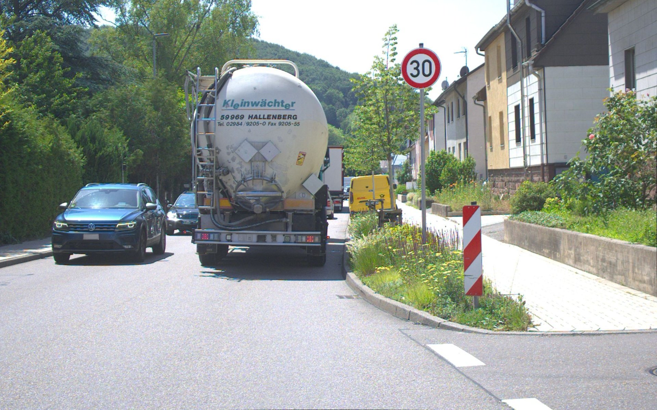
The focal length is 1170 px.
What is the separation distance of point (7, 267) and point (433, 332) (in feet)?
39.3

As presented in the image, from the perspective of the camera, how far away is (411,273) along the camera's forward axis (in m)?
16.2

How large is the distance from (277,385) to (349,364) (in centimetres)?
114

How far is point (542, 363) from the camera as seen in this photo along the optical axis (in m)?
9.85

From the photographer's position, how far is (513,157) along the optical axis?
49.1 m

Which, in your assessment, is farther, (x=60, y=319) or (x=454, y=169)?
(x=454, y=169)

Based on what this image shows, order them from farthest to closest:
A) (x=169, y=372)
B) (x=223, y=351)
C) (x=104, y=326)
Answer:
(x=104, y=326) > (x=223, y=351) > (x=169, y=372)

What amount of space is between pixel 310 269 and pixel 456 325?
10.3 metres

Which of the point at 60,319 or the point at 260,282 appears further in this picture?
the point at 260,282

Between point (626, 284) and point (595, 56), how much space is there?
22736mm

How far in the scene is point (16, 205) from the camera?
1116 inches

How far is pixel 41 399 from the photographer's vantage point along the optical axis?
840 cm

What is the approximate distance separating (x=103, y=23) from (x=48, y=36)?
210 inches

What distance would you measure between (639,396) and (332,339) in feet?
14.1

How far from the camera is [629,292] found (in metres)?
15.3

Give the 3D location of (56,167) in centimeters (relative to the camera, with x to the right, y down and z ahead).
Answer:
(-744, -92, 3230)

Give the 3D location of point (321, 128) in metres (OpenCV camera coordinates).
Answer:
(-0.08, -1.27, 20.84)

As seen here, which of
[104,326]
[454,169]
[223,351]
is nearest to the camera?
[223,351]

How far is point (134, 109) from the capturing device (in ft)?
166

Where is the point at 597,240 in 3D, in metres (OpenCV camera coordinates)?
(4.26, 0.62, 18.39)

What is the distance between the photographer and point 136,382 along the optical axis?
9186mm

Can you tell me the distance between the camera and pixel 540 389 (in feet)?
28.6

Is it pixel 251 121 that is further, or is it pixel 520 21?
pixel 520 21
